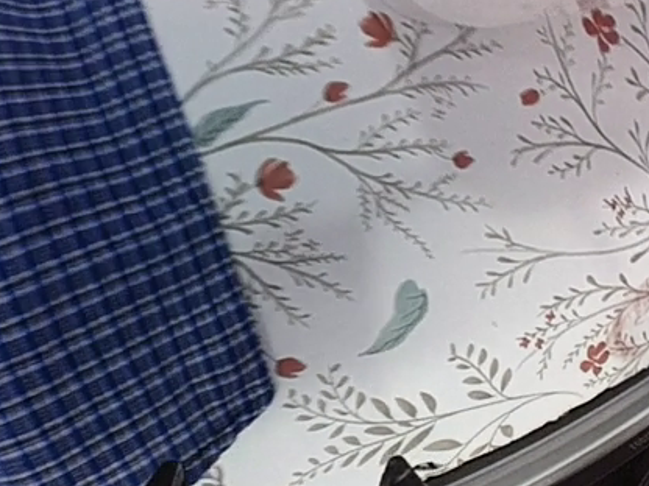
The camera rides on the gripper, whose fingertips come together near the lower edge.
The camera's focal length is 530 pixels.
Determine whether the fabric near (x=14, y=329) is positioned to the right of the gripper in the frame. No.
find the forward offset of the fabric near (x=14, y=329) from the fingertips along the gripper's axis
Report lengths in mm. Roughly 36 millimeters.
